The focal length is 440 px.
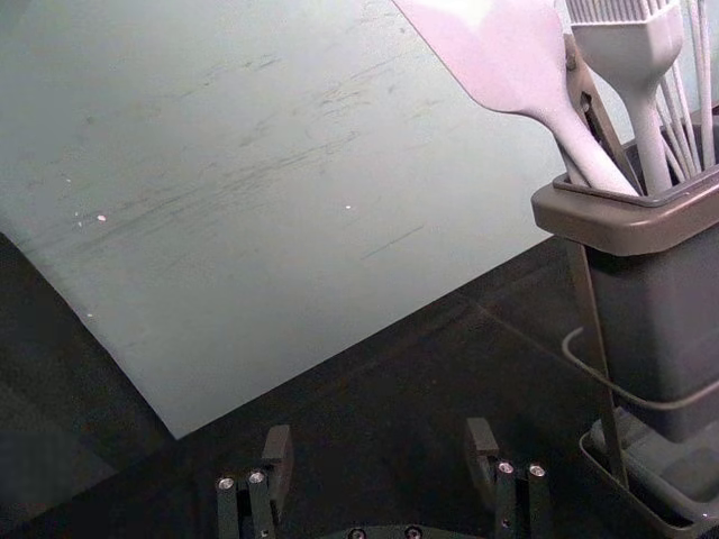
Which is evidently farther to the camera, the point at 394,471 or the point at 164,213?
the point at 164,213

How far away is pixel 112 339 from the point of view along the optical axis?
653 mm

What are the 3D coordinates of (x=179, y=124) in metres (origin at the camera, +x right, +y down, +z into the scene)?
(-0.245, -0.187, 0.592)

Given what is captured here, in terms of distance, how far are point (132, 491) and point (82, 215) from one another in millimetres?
374

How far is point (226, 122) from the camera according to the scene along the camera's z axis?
0.611 m

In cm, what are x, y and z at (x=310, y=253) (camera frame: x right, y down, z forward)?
(-8.1, -1.5, 71.2)

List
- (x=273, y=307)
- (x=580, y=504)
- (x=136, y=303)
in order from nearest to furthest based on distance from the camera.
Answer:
(x=580, y=504), (x=136, y=303), (x=273, y=307)

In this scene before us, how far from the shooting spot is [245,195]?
2.133 ft

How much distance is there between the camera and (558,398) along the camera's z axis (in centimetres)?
35.9

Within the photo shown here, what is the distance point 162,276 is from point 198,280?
0.165 feet

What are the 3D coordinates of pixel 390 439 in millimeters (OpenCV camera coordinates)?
(24, 147, 366)

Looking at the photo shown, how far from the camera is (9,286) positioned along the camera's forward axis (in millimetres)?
537

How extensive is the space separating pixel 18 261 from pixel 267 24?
0.443m

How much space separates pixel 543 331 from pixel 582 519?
0.173m

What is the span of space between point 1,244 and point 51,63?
22.9 cm

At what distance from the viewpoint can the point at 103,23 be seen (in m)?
0.531

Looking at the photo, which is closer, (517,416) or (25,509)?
(517,416)

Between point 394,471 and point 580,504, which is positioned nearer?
point 580,504

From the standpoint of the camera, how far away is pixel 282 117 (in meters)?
0.632

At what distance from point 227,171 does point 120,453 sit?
0.432m

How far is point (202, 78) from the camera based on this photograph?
1.916 ft

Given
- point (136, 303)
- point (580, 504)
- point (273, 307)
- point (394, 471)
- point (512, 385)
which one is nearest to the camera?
point (580, 504)

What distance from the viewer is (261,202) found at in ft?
2.167
